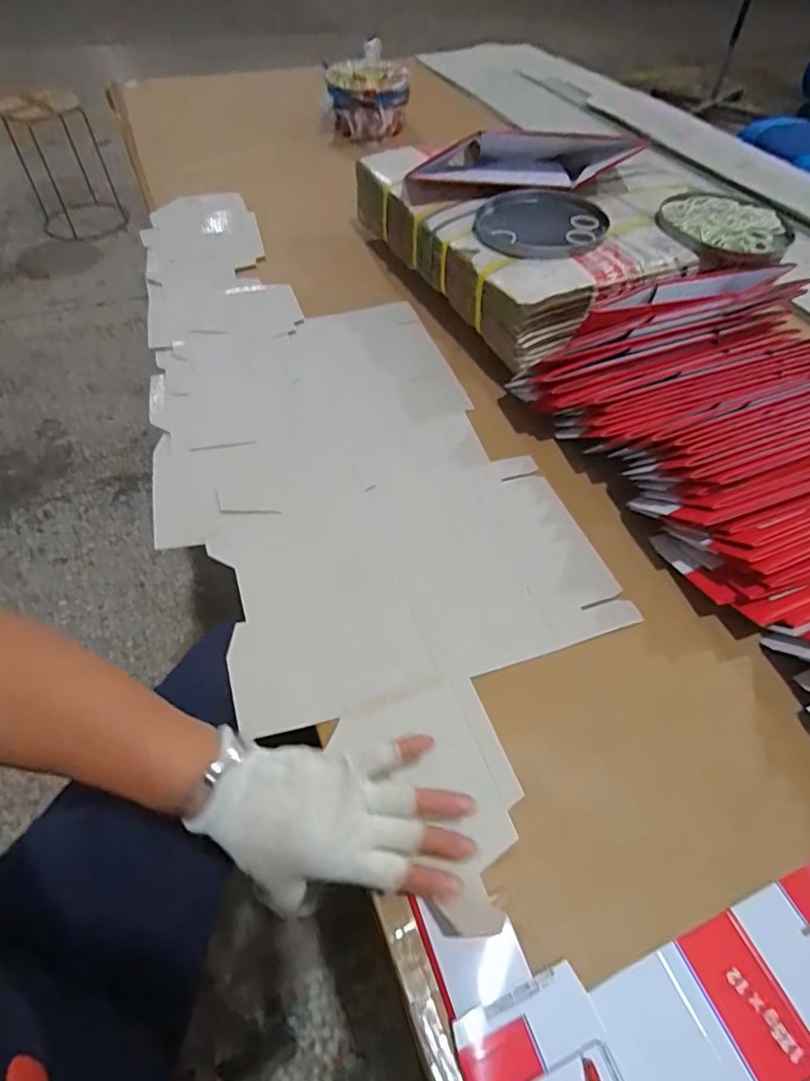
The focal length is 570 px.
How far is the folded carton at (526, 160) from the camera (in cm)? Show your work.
Opposite edges: (429, 157), (631, 157)
Real span ≈ 27.6 cm
Span in the image = 631 − 429 = 202 px
Depth = focal length × real span ÷ span in the image = 570 × 27.6 ÷ 202 = 77.9 cm
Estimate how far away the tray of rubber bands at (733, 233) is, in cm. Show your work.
Opposite edges: (656, 212), (792, 244)
Real span ≈ 18.2 cm
Span in the image = √((792 − 656)² + (244 − 212)²) = 140 px
Depth = focal length × real span ÷ span in the image = 570 × 18.2 ÷ 140 = 74.1 cm
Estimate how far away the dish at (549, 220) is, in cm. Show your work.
Opposite edges: (473, 224), (610, 224)
Real span ≈ 17.9 cm
Span in the image = 610 − 473 = 137 px
Depth = focal length × real span ÷ span in the image = 570 × 17.9 ÷ 137 = 74.5 cm
